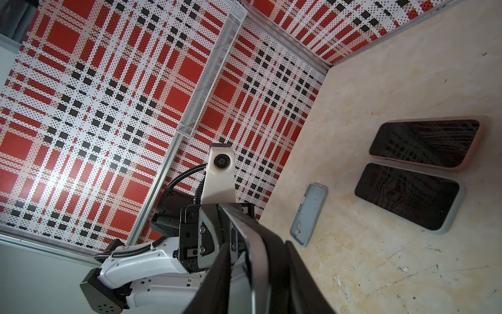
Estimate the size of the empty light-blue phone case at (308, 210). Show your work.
True span: about 15.3 cm
Opposite edges: (297, 241), (319, 184)
Apparent span = sqrt((319 - 297)^2 + (241 - 184)^2) = 61 px
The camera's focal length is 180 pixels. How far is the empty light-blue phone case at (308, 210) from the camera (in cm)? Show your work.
Depth = focal length * true span / apparent span = 180 * 15.3 / 61 = 45.1 cm
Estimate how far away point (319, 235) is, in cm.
41.0
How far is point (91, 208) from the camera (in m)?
0.636
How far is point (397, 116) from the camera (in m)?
0.360
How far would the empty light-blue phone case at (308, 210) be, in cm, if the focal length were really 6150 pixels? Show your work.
Depth = focal length * true span / apparent span = 6150 * 15.3 / 61 = 1542.5 cm
